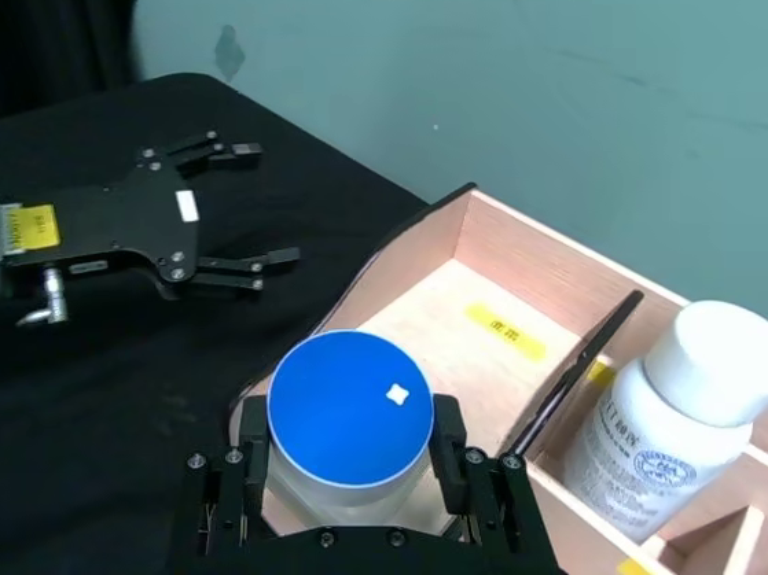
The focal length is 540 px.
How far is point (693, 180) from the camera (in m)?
0.370
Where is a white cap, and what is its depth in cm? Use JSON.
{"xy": [705, 365], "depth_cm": 16.8}
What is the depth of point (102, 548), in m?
0.288
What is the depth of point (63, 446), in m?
0.331
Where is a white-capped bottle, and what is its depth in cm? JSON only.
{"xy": [672, 423], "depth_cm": 18.0}
